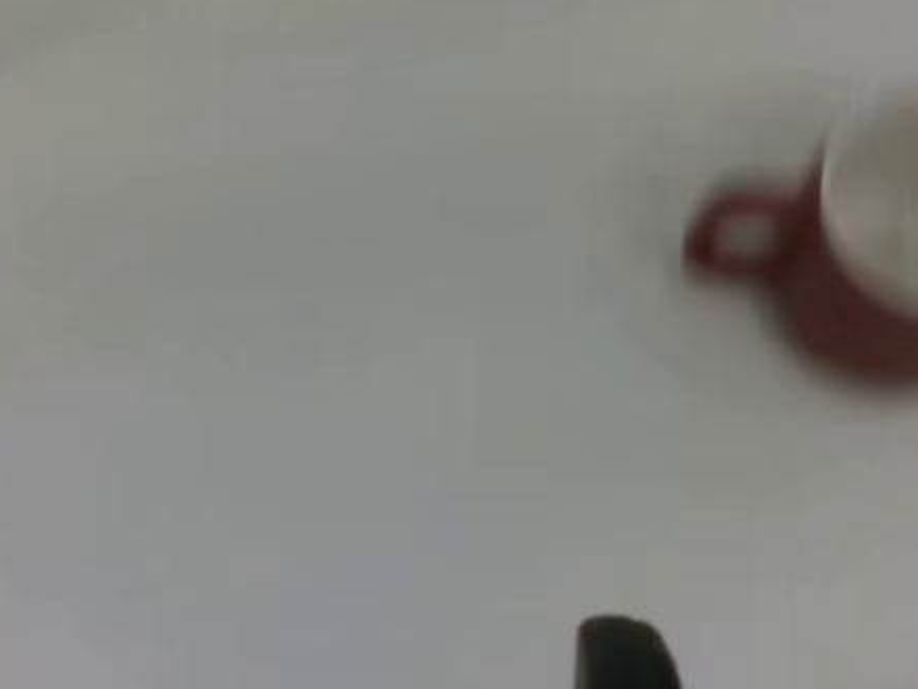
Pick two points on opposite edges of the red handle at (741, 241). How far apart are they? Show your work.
Actual size: about 3.7 cm
Opposite edges: (736, 276), (751, 189)
Size in pixels = sqrt((751 - 736)^2 + (276 - 189)^2) = 88 px
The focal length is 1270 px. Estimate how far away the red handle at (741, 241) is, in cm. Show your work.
Depth = focal length * actual size / size in pixels = 1270 * 3.7 / 88 = 53.4 cm
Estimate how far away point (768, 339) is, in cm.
52.2
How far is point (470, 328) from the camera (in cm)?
54.1
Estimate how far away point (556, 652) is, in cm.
49.7
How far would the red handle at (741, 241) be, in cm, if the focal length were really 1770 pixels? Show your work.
Depth = focal length * actual size / size in pixels = 1770 * 3.7 / 88 = 74.4 cm
